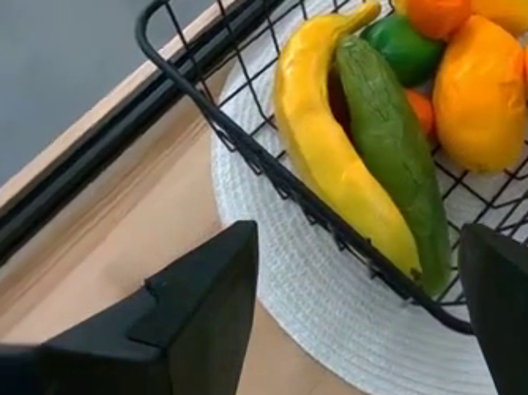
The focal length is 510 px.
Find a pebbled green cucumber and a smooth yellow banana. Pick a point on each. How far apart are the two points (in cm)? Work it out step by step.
Pebbled green cucumber: pixel (397, 155), depth ≈ 30.3 cm
Smooth yellow banana: pixel (327, 129), depth ≈ 30.5 cm
Difference in the image plane ≈ 4.5 cm
Depth difference = 30.5 − 30.3 = 0.2 cm
Straight-line distance = √(difference in the image plane² + depth difference²) = √(4.5² + 0.2²) = 4.5 cm
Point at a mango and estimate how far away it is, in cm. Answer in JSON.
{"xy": [481, 92], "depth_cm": 32.4}
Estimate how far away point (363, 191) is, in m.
0.29
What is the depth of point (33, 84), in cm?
136.2
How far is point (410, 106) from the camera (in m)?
0.33
